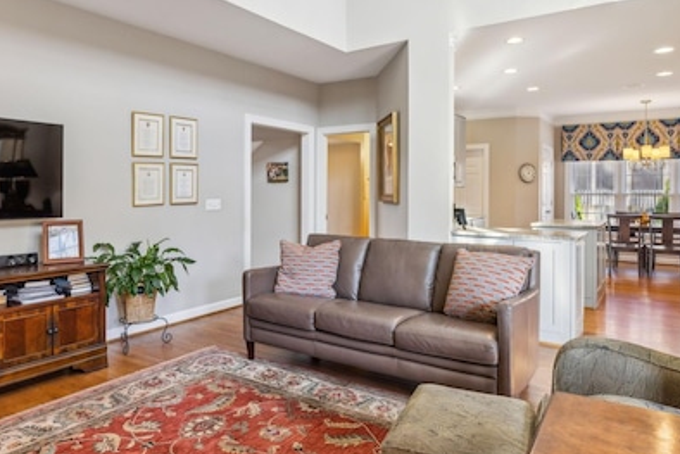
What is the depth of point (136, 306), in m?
3.980
